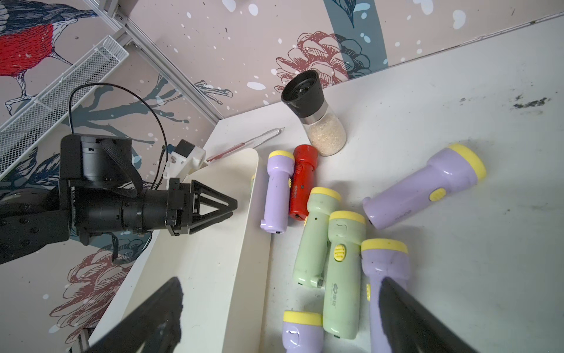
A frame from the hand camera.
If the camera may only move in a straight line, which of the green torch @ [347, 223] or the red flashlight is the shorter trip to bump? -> the green torch
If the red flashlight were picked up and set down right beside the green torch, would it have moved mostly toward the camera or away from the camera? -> toward the camera
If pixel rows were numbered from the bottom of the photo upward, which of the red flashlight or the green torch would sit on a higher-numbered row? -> the red flashlight
